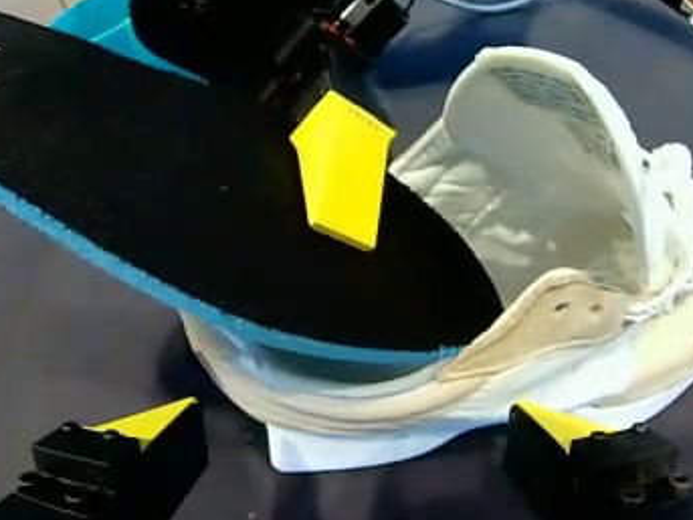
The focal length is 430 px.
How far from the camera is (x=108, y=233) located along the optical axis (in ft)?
0.212

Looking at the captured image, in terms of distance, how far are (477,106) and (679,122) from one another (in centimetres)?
30.4

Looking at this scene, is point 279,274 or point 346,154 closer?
point 279,274

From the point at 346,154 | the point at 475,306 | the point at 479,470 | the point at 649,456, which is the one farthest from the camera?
the point at 479,470

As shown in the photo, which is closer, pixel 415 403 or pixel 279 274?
pixel 279 274

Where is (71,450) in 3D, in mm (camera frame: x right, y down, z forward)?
(-52, 36, 62)

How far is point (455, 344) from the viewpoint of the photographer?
118 millimetres

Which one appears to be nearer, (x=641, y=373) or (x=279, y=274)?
(x=279, y=274)

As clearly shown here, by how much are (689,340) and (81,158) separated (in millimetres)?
208

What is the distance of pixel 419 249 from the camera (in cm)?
13.1

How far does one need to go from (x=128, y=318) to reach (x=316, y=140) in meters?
0.223

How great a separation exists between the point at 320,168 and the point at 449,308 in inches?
2.20

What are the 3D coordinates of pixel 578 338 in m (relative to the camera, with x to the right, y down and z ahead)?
(0.069, 0.024, 0.112)

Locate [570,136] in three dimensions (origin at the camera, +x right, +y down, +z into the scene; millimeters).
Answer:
(67, -36, 111)

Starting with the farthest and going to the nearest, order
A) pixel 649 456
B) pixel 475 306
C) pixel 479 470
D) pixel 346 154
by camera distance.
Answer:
pixel 479 470, pixel 475 306, pixel 346 154, pixel 649 456

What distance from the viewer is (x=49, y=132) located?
0.209ft

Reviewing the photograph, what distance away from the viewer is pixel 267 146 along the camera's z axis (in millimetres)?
111

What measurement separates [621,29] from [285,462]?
1.831ft

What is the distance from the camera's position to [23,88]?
0.208 feet

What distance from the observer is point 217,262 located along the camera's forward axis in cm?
8.0

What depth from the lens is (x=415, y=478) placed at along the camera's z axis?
0.582 ft

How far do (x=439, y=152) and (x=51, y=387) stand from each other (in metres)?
0.295

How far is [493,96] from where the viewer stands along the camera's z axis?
0.369 ft
